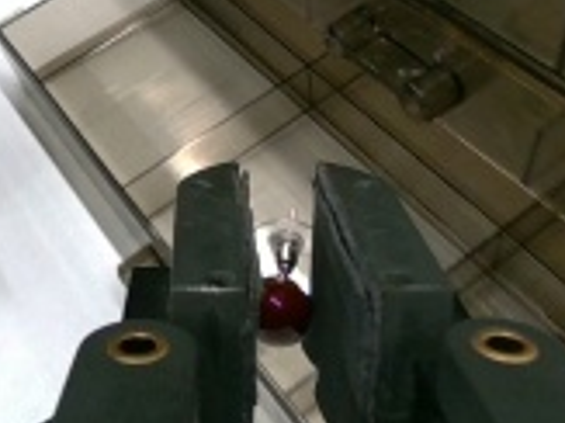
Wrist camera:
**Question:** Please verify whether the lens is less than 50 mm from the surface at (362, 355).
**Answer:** Nope.

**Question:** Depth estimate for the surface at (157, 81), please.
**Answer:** It's about 24.6 cm away.

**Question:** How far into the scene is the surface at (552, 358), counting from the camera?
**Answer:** It's about 7.1 cm away.

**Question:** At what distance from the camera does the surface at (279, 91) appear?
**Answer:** 23.8 cm or so.

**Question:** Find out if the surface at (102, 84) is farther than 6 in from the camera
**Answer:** Yep.

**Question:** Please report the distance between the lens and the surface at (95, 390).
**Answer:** Depth: 6.2 cm.

